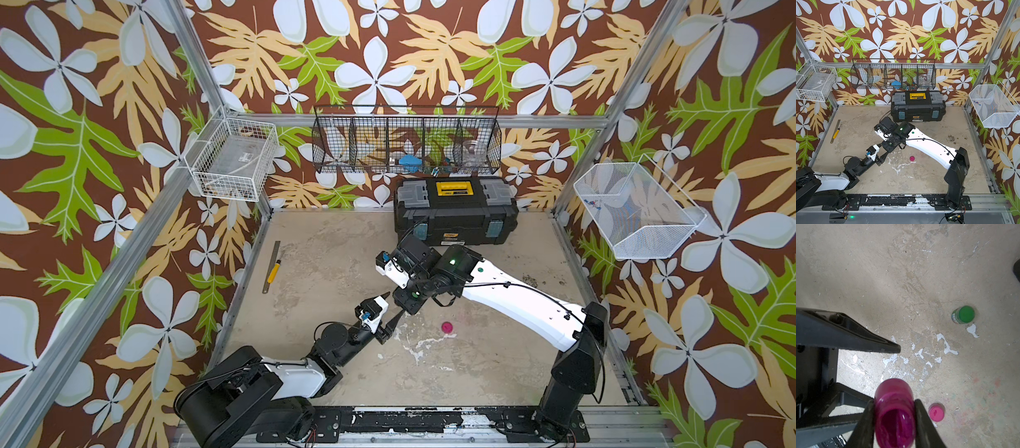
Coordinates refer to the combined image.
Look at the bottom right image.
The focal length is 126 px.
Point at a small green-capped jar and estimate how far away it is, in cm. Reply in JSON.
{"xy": [963, 315], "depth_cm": 24.9}
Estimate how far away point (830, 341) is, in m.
0.09
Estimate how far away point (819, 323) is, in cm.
8.9
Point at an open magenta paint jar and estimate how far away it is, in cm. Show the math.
Pixel: (893, 394)
Edge pixels: (874, 414), (915, 412)
Span in the image = √((915 - 874)² + (414 - 412)²) = 41 px
Actual span ≈ 2.6 cm
Depth = focal length · actual span / span in the image = 126 · 2.6 / 41 = 8.0 cm
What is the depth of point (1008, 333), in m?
0.28
